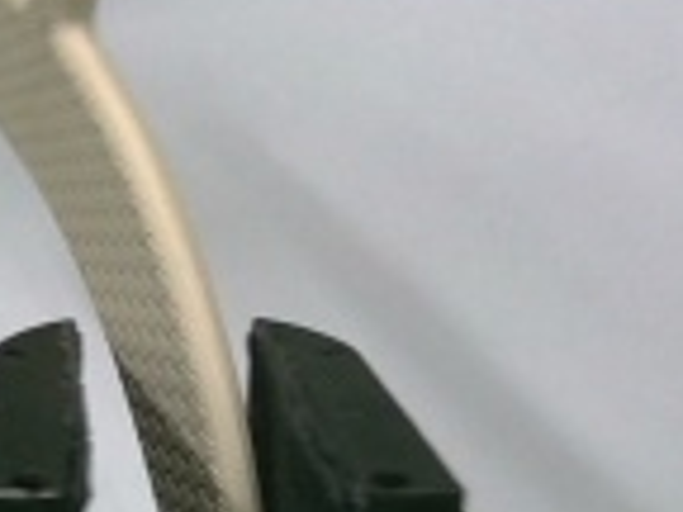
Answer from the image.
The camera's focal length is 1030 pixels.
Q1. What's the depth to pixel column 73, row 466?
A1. roughly 0.079 metres

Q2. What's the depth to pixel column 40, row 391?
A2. roughly 0.091 metres

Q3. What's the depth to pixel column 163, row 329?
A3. roughly 0.095 metres

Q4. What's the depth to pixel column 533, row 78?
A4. roughly 0.314 metres

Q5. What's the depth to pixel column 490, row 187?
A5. roughly 0.283 metres

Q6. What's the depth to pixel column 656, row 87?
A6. roughly 0.309 metres

